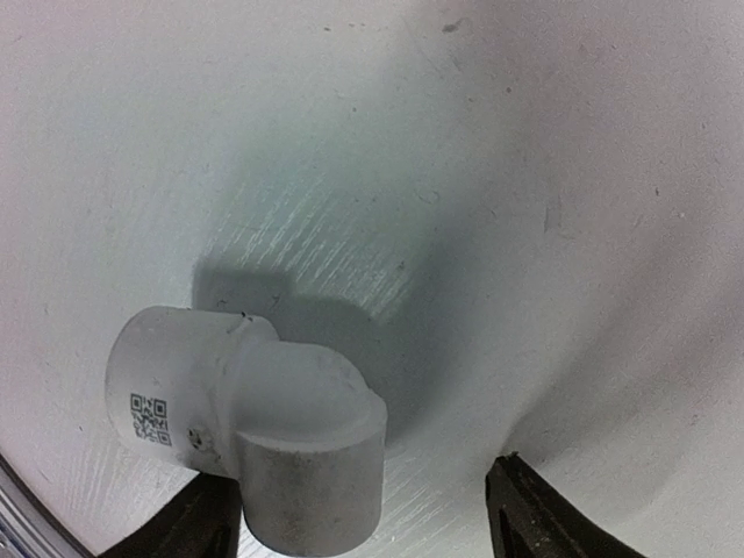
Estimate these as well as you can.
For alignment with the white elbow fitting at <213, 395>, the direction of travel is left.
